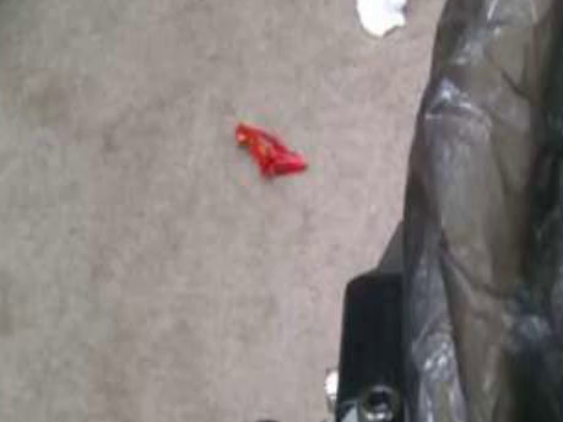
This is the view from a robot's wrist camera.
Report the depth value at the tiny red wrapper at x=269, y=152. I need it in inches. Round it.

Around 26 inches.

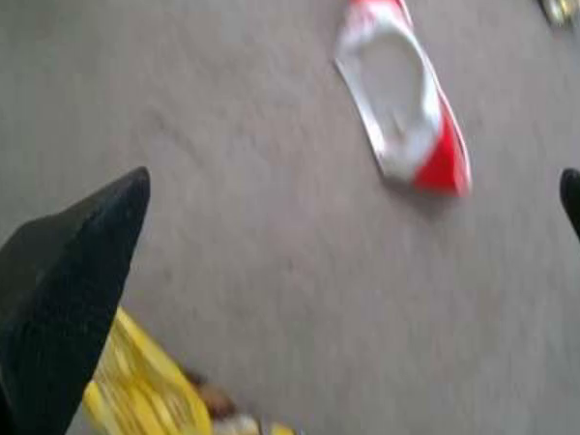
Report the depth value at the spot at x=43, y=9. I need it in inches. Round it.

Around 11 inches.

